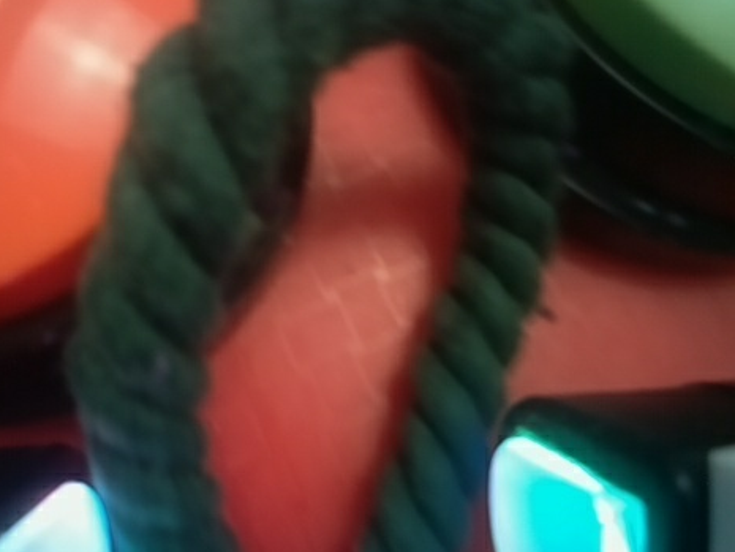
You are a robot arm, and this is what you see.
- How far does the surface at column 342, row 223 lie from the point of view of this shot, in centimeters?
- 8.1 centimeters.
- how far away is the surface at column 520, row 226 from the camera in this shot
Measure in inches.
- 2.6 inches.
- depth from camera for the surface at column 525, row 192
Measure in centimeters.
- 6.5 centimeters.
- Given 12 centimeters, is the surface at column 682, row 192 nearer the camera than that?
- Yes.
